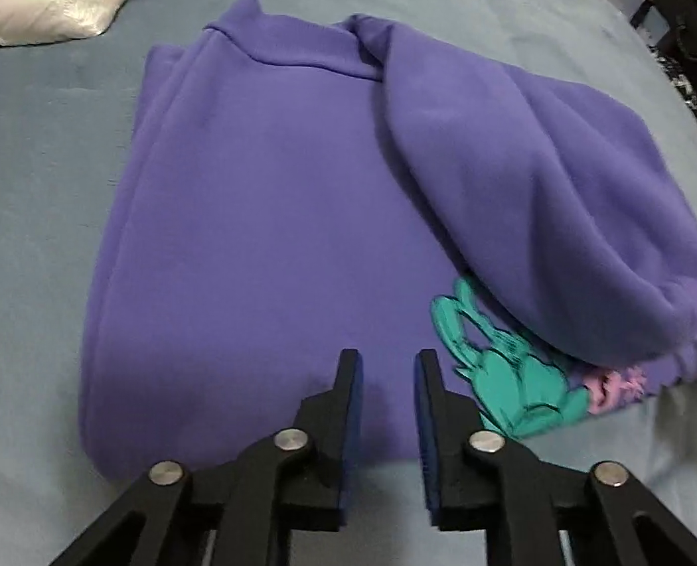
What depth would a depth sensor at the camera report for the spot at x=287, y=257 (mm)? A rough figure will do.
198 mm
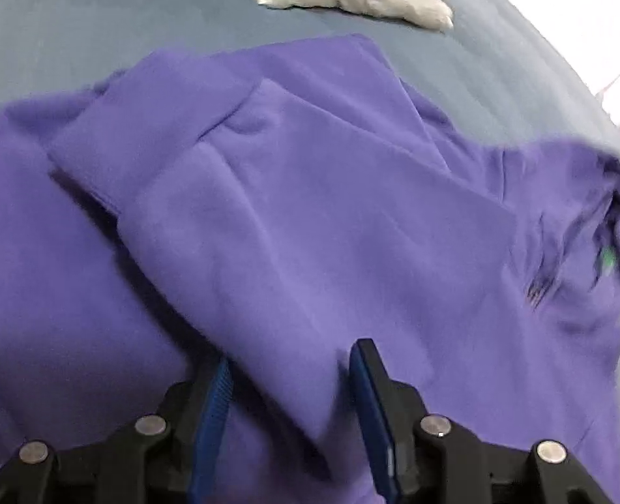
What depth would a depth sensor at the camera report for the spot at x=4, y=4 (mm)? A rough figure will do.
155 mm
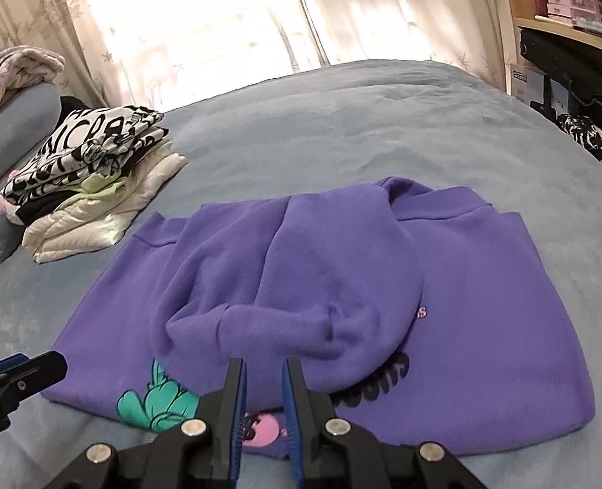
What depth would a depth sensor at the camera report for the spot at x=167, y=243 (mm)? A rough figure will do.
371 mm
